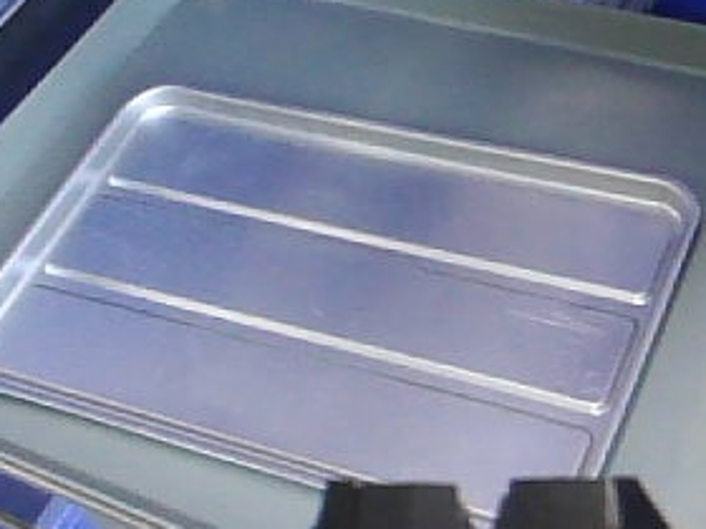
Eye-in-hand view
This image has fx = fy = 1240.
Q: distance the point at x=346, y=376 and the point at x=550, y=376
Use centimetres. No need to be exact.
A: ~7 centimetres
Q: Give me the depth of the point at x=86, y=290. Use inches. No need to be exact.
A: That's 18 inches.
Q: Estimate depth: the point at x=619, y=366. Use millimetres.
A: Its depth is about 393 millimetres.
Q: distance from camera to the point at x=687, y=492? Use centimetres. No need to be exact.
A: I'd say 35 centimetres.
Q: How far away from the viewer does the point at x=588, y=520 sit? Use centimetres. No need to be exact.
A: Depth: 10 centimetres.
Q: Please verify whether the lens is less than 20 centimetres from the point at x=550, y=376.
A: no
